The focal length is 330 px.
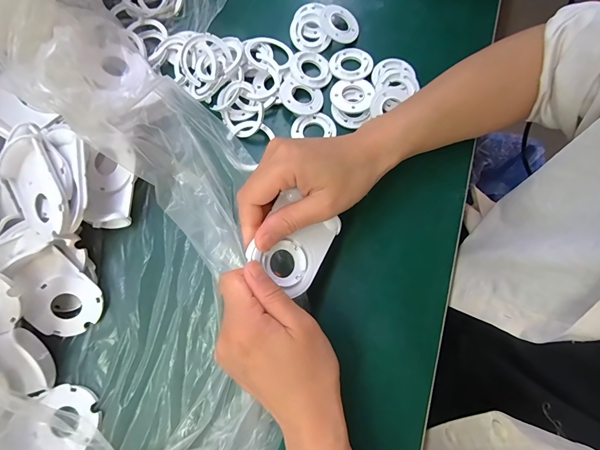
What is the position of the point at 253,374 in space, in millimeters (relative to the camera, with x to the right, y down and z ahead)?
(-30, 97, 214)

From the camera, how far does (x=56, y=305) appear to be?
0.302 metres

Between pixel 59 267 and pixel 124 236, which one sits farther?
pixel 124 236

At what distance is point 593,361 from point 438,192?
0.546 feet

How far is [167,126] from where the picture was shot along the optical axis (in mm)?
321

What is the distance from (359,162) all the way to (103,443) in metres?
0.292

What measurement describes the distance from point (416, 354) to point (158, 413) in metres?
0.222

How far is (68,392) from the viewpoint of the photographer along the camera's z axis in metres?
0.282

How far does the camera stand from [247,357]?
212 millimetres

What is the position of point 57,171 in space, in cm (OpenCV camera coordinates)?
(-19.0, -4.2, 26.5)

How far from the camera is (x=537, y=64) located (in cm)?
28.7

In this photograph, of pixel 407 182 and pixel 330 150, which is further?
pixel 407 182

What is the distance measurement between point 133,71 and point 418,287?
34.2cm

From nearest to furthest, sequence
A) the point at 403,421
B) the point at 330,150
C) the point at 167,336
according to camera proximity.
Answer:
1. the point at 330,150
2. the point at 403,421
3. the point at 167,336

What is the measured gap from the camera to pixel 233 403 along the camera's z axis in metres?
0.270

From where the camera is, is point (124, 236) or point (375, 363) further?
point (124, 236)

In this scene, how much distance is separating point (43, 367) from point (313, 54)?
1.250 feet

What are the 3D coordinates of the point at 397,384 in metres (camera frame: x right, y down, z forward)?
(0.081, 0.133, 0.271)

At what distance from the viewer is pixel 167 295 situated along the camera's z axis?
0.995ft

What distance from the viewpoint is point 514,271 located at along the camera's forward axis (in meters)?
0.283

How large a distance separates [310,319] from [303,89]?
0.775 feet

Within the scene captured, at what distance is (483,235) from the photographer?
346mm

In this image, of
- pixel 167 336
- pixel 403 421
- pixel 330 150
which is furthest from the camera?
pixel 167 336
